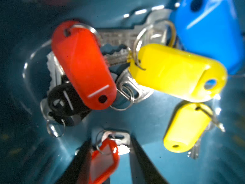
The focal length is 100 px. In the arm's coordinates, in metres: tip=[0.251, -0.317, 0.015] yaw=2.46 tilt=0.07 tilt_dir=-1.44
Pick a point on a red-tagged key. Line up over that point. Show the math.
Red-tagged key: at (105, 160)
Where the gripper would land: (108, 147)
Gap right in the image ≈ -0.001 m
Gap up in the image ≈ 0.003 m
Image right, in the arm's axes = (cos(yaw), sin(yaw)) = (cos(2.46), sin(2.46)) = (-0.777, 0.630)
Image up, in the arm's axes = (-sin(yaw), cos(yaw)) = (-0.630, -0.777)
Move = gap right × image right + gap up × image up = -0.001 × (-0.777, 0.630) + 0.003 × (-0.630, -0.777) = (-0.001, -0.003) m
Target = tip + move = (0.251, -0.317) + (-0.001, -0.003) = (0.250, -0.320) m
Length of the move = √((-0.001)² + (-0.003)²) = 0.003 m
Lined up already (within 0.02 m)? 0.003 < 0.02, so yes
